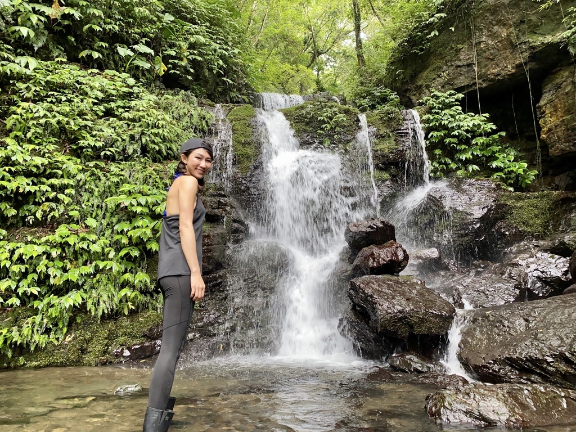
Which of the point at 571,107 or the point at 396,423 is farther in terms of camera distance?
the point at 571,107

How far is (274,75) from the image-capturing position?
57.8ft

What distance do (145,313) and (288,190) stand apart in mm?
4877

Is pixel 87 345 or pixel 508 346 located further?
pixel 87 345

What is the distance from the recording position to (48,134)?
566 cm

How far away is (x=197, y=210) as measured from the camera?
247cm

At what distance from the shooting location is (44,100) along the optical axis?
19.3 feet

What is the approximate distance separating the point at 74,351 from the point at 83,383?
1173 mm

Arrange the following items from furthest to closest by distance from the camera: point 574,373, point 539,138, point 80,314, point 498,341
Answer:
point 539,138, point 80,314, point 498,341, point 574,373

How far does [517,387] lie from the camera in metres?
2.88

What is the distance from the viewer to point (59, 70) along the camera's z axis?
6.35m

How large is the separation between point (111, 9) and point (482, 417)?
10.5m

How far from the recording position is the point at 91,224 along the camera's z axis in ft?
17.0

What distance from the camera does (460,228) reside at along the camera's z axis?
7.41 metres

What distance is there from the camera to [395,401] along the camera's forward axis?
3.13 metres

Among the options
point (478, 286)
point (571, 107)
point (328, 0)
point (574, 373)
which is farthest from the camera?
point (328, 0)

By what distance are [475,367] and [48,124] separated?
7.63m

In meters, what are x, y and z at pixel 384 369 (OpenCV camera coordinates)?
(1.34, 2.13, 4.39)

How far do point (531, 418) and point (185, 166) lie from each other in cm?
346

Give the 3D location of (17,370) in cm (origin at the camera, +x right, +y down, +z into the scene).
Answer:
(-355, 202, 414)

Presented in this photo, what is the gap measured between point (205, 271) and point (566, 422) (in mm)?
5058

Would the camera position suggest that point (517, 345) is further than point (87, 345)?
No

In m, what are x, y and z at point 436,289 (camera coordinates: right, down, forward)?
(2.94, 1.46, 6.24)
